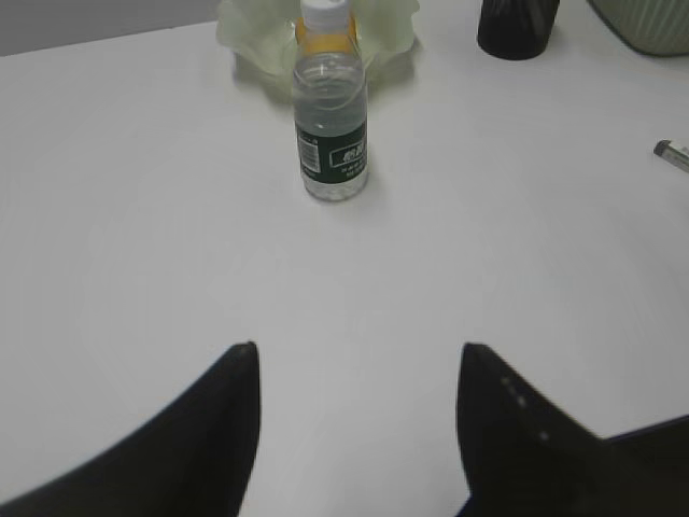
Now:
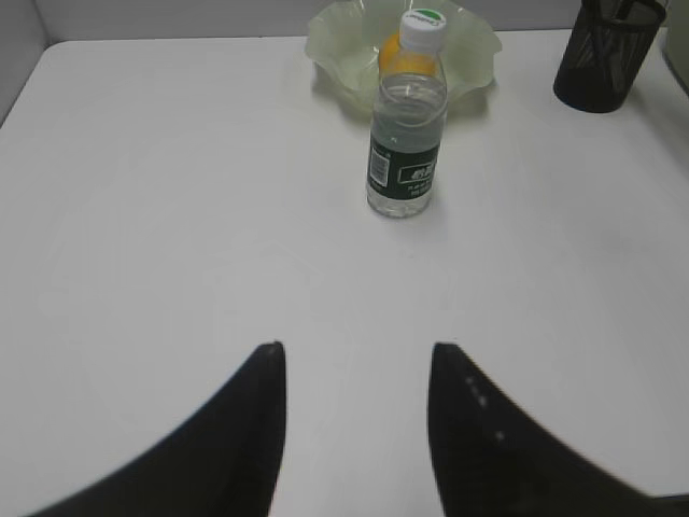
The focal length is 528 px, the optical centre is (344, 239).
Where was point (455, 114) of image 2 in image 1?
[383, 81]
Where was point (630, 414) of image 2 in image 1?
[586, 360]
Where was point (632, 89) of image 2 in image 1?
[554, 29]
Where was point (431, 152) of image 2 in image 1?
[358, 131]
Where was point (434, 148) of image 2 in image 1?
[361, 126]
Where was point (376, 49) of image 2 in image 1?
[293, 24]
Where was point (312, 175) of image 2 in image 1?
[245, 169]
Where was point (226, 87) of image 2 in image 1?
[142, 88]
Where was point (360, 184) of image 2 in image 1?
[295, 171]
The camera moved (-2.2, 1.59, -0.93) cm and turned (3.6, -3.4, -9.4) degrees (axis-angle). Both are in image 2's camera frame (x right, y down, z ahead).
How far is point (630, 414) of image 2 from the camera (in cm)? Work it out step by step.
In image 1: (586, 360)
Lens distortion: small
Corrected for the turn = (586, 360) rotated by (-3.6, 3.4, 9.4) degrees = (603, 442)
Parallax in y = 442 - 414 = 28 px
Pixels from centre = 442 - 239 = 203 px
Depth = (focal length * move down - pixels from centre * move ahead) / parallax = (528 * 1.59 - 203 * (-0.93)) / 28 = (839.52 - (-188.79)) / 28 = 1028.31 / 28 = 36.7 cm
